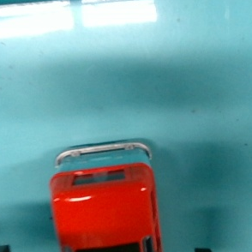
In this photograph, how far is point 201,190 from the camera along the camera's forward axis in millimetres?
189

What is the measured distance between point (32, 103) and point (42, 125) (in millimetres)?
13

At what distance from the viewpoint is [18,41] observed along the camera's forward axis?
169mm

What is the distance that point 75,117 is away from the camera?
0.583 ft

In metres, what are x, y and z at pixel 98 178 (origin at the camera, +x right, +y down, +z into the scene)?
(-0.012, 0.024, 0.148)

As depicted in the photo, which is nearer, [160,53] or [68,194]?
[68,194]

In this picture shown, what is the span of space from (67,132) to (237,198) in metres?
0.104

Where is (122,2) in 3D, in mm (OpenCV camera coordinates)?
(-2, -61, 166)

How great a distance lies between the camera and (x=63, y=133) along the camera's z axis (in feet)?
0.589

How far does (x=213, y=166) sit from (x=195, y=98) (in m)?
0.041

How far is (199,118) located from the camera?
0.180 m

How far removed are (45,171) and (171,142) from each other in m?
0.072

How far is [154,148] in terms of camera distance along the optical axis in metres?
0.183

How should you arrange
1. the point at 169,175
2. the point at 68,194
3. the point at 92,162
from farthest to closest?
the point at 169,175, the point at 92,162, the point at 68,194

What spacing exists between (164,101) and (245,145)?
52 millimetres

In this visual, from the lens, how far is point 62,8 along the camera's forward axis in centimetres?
16.6

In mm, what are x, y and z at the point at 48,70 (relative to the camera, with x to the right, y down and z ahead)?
(-40, -28, 172)

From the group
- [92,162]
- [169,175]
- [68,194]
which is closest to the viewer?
[68,194]

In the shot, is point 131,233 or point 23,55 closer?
point 131,233

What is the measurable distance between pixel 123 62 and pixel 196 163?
0.069 metres

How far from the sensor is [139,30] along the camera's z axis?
0.169 metres

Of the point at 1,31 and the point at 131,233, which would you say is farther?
the point at 1,31

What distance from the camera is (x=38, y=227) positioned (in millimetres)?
191
